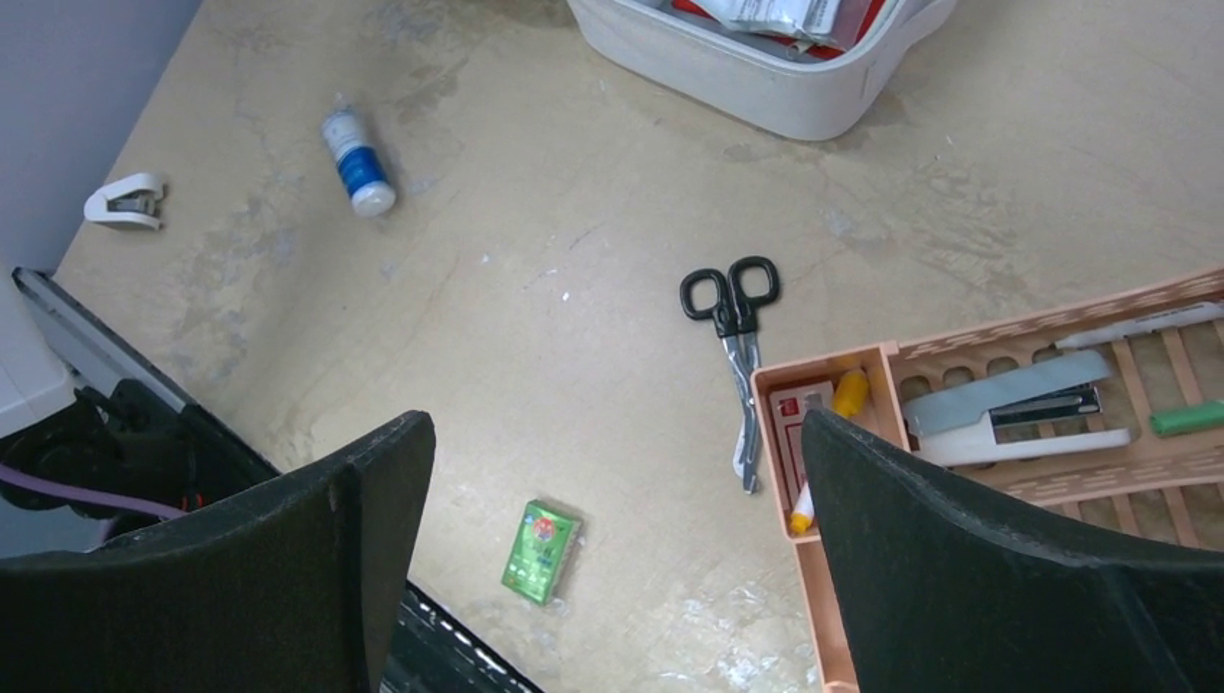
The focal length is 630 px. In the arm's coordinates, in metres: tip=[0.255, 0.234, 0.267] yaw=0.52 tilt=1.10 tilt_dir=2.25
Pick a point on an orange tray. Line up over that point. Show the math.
Orange tray: at (1171, 482)
Going straight down, the gripper lands at: (744, 452)
Error right in the image ≈ 0.183 m
Error up in the image ≈ -0.016 m
Image right, in the arm's axes = (cos(yaw), sin(yaw)) = (cos(0.52), sin(0.52)) = (0.868, 0.497)
Image up, in the arm's axes = (-sin(yaw), cos(yaw)) = (-0.497, 0.868)
Move = error right · image right + error up · image up = 0.183 · (0.868, 0.497) + (-0.016) · (-0.497, 0.868) = (0.167, 0.077) m
Goal = tip + move = (0.255, 0.234) + (0.167, 0.077) = (0.422, 0.311) m
Length of the move = √(0.167² + 0.077²) = 0.184 m
Lined up already (within 0.02 m)? 0.184 ≥ 0.02, so no
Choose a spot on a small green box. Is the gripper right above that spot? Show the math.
Small green box: at (546, 534)
Going straight down, the gripper lands at: (744, 452)
Error right in the image ≈ -0.126 m
Error up in the image ≈ -0.051 m
Image right, in the arm's axes = (cos(yaw), sin(yaw)) = (cos(0.52), sin(0.52)) = (0.868, 0.497)
Image up, in the arm's axes = (-sin(yaw), cos(yaw)) = (-0.497, 0.868)
Move = error right · image right + error up · image up = -0.126 · (0.868, 0.497) + (-0.051) · (-0.497, 0.868) = (-0.084, -0.107) m
Goal = tip + move = (0.255, 0.234) + (-0.084, -0.107) = (0.171, 0.127) m
Length of the move = √((-0.084)² + (-0.107)²) = 0.136 m
Lined up (within 0.02 m)? 0.136 ≥ 0.02, so no
